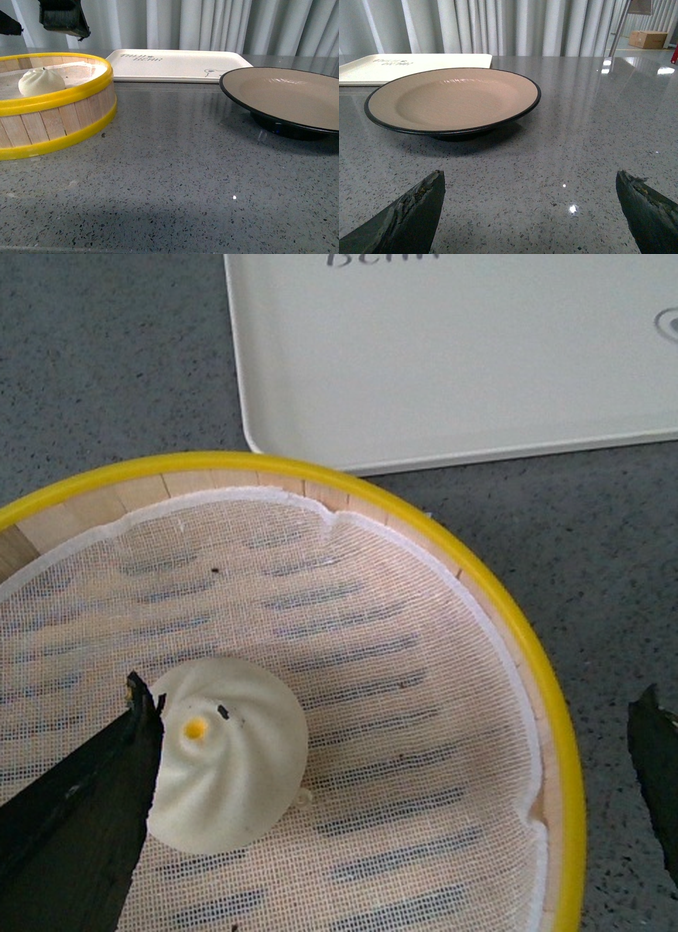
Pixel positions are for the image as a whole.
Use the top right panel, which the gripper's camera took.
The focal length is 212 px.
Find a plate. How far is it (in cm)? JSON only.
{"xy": [453, 97], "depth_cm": 33.7}
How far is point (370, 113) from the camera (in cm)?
22.5
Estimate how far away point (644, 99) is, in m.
0.394
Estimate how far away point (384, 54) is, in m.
0.693
